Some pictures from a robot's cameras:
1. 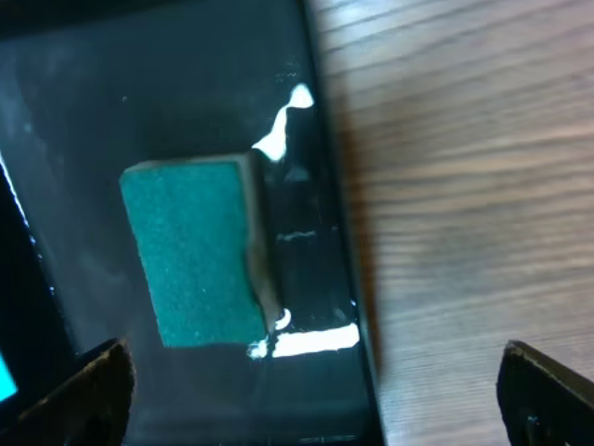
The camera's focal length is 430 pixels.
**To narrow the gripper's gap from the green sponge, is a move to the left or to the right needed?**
Left.

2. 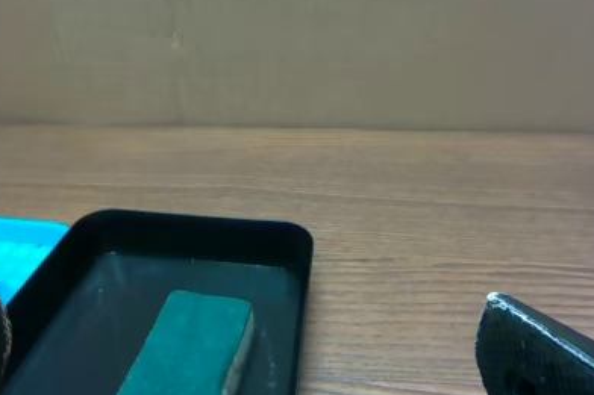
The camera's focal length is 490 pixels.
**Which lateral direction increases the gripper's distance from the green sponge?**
Right.

